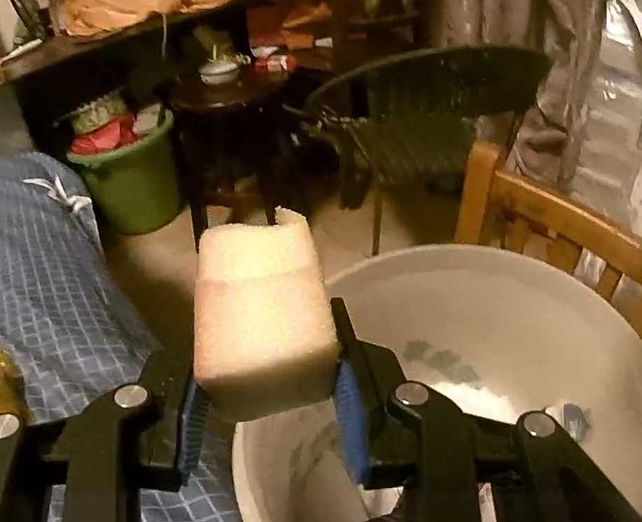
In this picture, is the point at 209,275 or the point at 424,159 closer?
the point at 209,275

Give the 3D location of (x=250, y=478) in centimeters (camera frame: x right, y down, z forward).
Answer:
(-3.2, 10.8, 18.9)

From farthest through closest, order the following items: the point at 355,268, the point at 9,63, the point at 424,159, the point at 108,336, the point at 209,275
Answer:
the point at 9,63 > the point at 424,159 > the point at 108,336 > the point at 355,268 > the point at 209,275

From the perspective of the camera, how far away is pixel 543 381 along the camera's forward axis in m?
0.30

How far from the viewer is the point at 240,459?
0.637 feet

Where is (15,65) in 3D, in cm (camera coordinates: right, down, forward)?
(-92.9, -58.2, 95.3)

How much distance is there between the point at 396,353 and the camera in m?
0.35

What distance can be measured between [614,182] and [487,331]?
0.51 m

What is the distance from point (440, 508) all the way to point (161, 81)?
4.361 ft

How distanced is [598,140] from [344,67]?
658 millimetres

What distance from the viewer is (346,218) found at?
1.24m

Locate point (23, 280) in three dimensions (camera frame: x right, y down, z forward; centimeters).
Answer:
(-27.9, 2.6, 33.3)

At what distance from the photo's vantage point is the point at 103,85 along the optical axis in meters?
1.06

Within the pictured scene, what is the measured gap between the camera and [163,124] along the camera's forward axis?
109.4 cm

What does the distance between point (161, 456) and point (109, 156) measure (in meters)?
1.12

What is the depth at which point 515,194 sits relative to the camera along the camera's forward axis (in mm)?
385

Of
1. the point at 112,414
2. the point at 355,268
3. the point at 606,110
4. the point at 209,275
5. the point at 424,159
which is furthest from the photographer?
the point at 424,159

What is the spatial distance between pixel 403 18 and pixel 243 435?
115.9cm

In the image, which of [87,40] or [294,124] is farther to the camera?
[294,124]

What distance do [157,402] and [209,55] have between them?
128.7 cm

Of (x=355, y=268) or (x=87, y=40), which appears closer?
(x=355, y=268)

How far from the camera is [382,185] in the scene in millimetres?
875

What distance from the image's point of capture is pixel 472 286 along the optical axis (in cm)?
30.0
